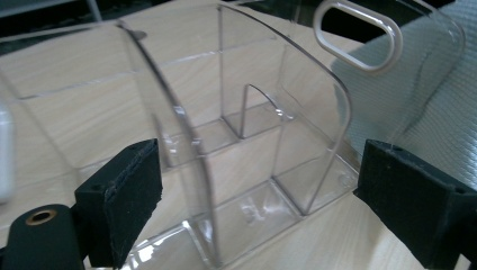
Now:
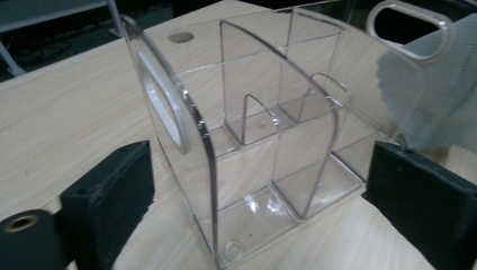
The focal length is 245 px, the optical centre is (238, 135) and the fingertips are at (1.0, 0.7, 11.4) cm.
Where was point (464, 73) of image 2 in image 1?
[416, 87]
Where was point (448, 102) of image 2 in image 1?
[402, 121]
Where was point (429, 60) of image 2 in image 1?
[379, 71]
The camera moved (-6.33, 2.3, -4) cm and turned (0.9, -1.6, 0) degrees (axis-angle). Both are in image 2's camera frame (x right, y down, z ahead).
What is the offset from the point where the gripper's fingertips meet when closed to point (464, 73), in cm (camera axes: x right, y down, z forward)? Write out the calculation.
In image 1: (416, 87)
Lens distortion: small
With the camera's turn undone = (416, 87) rotated by (-0.9, 1.6, 0) degrees = (426, 90)
Disparity in x = 426 − 464 = -38 px
Pixels from centre = 426 − 238 = 188 px
Depth = (focal length × move right − pixels from centre × move ahead) / disparity = (245 × (-6.33) − 188 × (-4)) / (-38) = (-1550.85 − (-752)) / (-38) = -798.85 / (-38) = 21.0 cm
Right of the camera = (x − centre x) × depth / focal length = (464 − 238) × 21.0 / 245 = 19.4 cm
Down from the camera = (y − centre y) × depth / focal length = (73 − 135) × 21.0 / 245 = -5.3 cm
Offset = (right, down, depth) − fingertips = (19.4, -5.3, 21.0) − (1.0, 0.7, 11.4) = (18.4, -6.0, 9.6) cm
Between the fingers? no
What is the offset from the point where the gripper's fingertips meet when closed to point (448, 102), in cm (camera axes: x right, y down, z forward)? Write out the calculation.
In image 1: (402, 121)
Lens distortion: small
With the camera's turn undone = (402, 121) rotated by (-0.9, 1.6, 0) degrees = (412, 125)
Disparity in x = 412 − 448 = -36 px
Pixels from centre = 412 − 238 = 174 px
Depth = (focal length × move right − pixels from centre × move ahead) / disparity = (245 × (-6.33) − 174 × (-4)) / (-36) = (-1550.85 − (-696)) / (-36) = -854.85 / (-36) = 23.7 cm
Right of the camera ≈ 20.5 cm
Down from the camera ≈ -3.2 cm
Offset = (right, down, depth) − fingertips = (20.5, -3.2, 23.7) − (1.0, 0.7, 11.4) = (19.5, -3.9, 12.3) cm
Between the fingers? no
